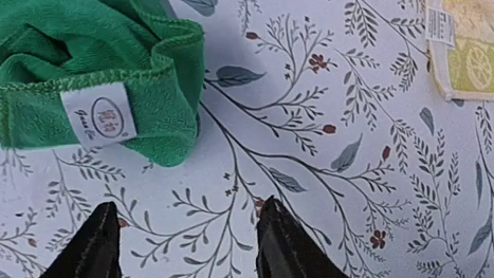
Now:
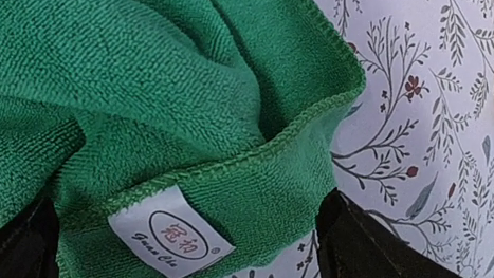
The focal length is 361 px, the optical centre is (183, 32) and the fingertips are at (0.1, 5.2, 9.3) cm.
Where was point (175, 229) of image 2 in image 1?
[109, 113]
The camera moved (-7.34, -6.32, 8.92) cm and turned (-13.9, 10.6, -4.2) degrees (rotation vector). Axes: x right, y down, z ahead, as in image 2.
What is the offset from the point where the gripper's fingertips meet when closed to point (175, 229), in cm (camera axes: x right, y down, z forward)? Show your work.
Match in image 1: (109, 113)
Lens distortion: too large to triangulate
Depth ≈ 9.6 cm
Right of the camera ≈ -0.2 cm
Down from the camera ≈ 5.8 cm
Offset = (right, down, depth) - fingertips = (-0.2, 5.8, 9.6) - (0.1, 5.2, 9.3) = (-0.3, 0.6, 0.3) cm
Is that point where the fingertips would close? yes
